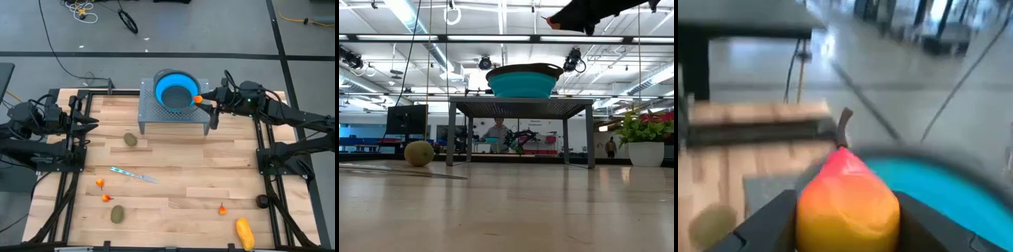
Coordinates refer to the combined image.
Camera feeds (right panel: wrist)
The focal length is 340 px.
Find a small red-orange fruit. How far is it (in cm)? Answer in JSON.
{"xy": [847, 216], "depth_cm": 8.9}
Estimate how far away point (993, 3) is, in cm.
492.2
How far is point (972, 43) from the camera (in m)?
4.785
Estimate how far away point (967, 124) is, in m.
2.800
